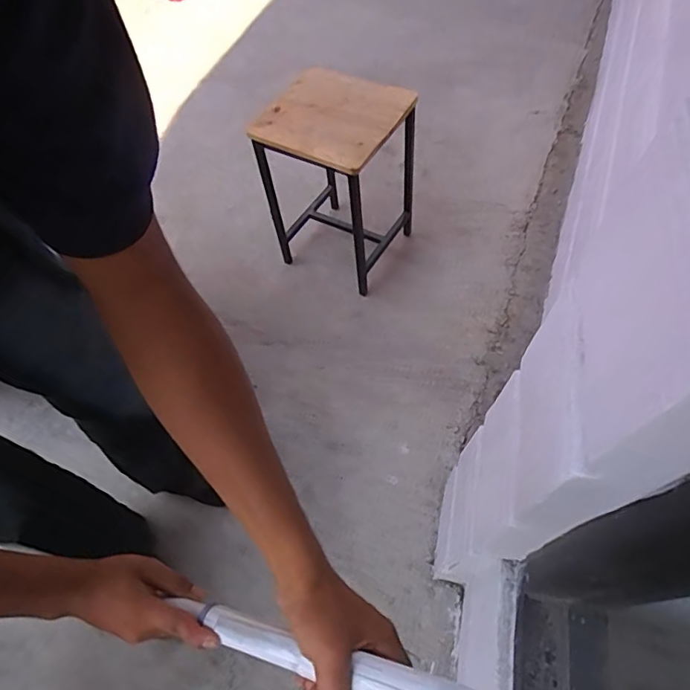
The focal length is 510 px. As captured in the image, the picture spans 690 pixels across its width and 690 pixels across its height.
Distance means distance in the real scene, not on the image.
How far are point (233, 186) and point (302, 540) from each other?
4.889 feet

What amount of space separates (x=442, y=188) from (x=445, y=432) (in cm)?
81.2

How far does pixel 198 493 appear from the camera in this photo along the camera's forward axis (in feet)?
3.581

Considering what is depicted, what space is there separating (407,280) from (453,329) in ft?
0.658

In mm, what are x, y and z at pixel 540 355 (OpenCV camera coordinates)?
(222, 11, 579)

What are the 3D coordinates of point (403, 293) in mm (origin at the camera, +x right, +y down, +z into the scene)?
(158, -140, 1377)

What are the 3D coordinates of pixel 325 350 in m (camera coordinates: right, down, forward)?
(-0.051, 0.014, 1.306)

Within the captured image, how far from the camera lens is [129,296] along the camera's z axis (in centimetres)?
35.2

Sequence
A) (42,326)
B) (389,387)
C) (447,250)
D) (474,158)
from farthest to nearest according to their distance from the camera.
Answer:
(474,158), (447,250), (389,387), (42,326)

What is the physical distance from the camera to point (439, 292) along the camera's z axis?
1376 mm

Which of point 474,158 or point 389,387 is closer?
point 389,387

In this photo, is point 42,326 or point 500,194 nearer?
point 42,326

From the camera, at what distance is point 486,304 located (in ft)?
4.383

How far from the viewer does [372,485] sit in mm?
1117

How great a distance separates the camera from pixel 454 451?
3.729 ft

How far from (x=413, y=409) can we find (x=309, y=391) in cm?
25.8

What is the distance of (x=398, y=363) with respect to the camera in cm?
126.4

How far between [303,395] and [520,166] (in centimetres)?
101.3

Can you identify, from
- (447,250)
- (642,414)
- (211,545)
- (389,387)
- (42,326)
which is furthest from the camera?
(447,250)

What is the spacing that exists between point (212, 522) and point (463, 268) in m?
0.911

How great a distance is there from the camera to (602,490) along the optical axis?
414mm

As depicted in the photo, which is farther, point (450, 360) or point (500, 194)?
point (500, 194)

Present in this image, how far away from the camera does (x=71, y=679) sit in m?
0.965
